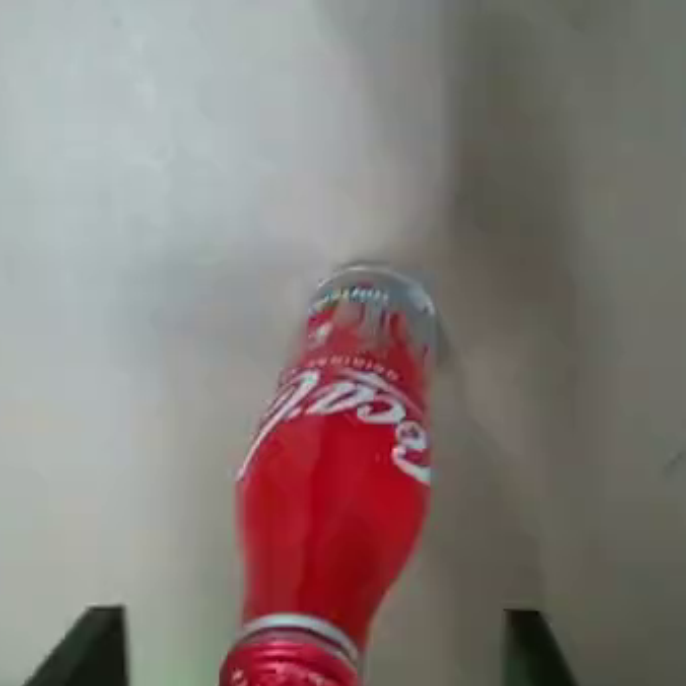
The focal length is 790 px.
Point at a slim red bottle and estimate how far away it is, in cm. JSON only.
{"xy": [331, 488], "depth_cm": 18.9}
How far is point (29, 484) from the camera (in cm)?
36.4
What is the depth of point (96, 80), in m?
0.271
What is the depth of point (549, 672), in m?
0.117
